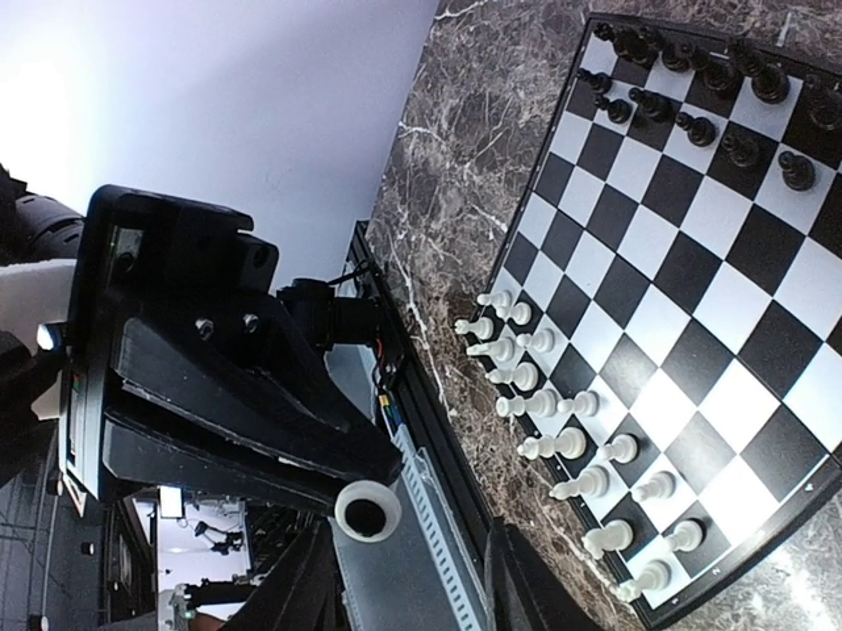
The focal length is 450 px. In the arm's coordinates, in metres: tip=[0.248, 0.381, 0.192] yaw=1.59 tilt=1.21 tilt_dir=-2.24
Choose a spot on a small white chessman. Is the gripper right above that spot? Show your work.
Small white chessman: pixel (571, 443)
Going straight down, the gripper lands at: (732, 457)
Offset right in the picture ~ -0.101 m
Offset up in the picture ~ 0.006 m
Picture right, in the arm's axes = (cos(yaw), sin(yaw)) = (cos(1.59), sin(1.59)) = (-0.019, 1.000)
Picture up, in the arm's axes = (-sin(yaw), cos(yaw)) = (-1.000, -0.019)
Move = offset right * picture right + offset up * picture up = -0.101 * (-0.019, 1.000) + 0.006 * (-1.000, -0.019) = (-0.004, -0.101) m
Target = tip + move = (0.248, 0.381) + (-0.004, -0.101) = (0.244, 0.280) m
Length of the move = sqrt((-0.004)**2 + (-0.101)**2) = 0.101 m
Lined up (within 0.02 m)? 0.101 >= 0.02, so no
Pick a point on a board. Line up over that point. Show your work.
Board: pixel (682, 275)
Going straight down, the gripper lands at: (732, 457)
Offset right in the picture ~ -0.020 m
Offset up in the picture ~ 0.090 m
Picture right, in the arm's axes = (cos(yaw), sin(yaw)) = (cos(1.59), sin(1.59)) = (-0.019, 1.000)
Picture up, in the arm's axes = (-sin(yaw), cos(yaw)) = (-1.000, -0.019)
Move = offset right * picture right + offset up * picture up = -0.020 * (-0.019, 1.000) + 0.090 * (-1.000, -0.019) = (-0.090, -0.022) m
Target = tip + move = (0.248, 0.381) + (-0.090, -0.022) = (0.158, 0.359) m
Length of the move = sqrt((-0.090)**2 + (-0.022)**2) = 0.093 m
Lined up already (within 0.02 m)? 0.093 >= 0.02, so no
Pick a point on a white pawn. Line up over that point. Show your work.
White pawn: pixel (592, 483)
Going straight down, the gripper lands at: (732, 457)
Offset right in the picture ~ -0.084 m
Offset up in the picture ~ -0.017 m
Picture right, in the arm's axes = (cos(yaw), sin(yaw)) = (cos(1.59), sin(1.59)) = (-0.019, 1.000)
Picture up, in the arm's axes = (-sin(yaw), cos(yaw)) = (-1.000, -0.019)
Move = offset right * picture right + offset up * picture up = -0.084 * (-0.019, 1.000) + (-0.017) * (-1.000, -0.019) = (0.019, -0.084) m
Target = tip + move = (0.248, 0.381) + (0.019, -0.084) = (0.267, 0.297) m
Length of the move = sqrt(0.019**2 + (-0.084)**2) = 0.086 m
Lined up already (within 0.02 m)? 0.086 >= 0.02, so no
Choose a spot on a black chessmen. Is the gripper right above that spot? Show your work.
Black chessmen: pixel (700, 130)
Going straight down, the gripper lands at: (732, 457)
Offset right in the picture ~ 0.013 m, after correcting for the viewing angle (in raw pixels, the point is left of the landing spot)
Offset up in the picture ~ 0.155 m
Picture right, in the arm's axes = (cos(yaw), sin(yaw)) = (cos(1.59), sin(1.59)) = (-0.019, 1.000)
Picture up, in the arm's axes = (-sin(yaw), cos(yaw)) = (-1.000, -0.019)
Move = offset right * picture right + offset up * picture up = 0.013 * (-0.019, 1.000) + 0.155 * (-1.000, -0.019) = (-0.155, 0.010) m
Target = tip + move = (0.248, 0.381) + (-0.155, 0.010) = (0.093, 0.391) m
Length of the move = sqrt((-0.155)**2 + 0.010**2) = 0.155 m
Lined up (within 0.02 m)? 0.155 >= 0.02, so no
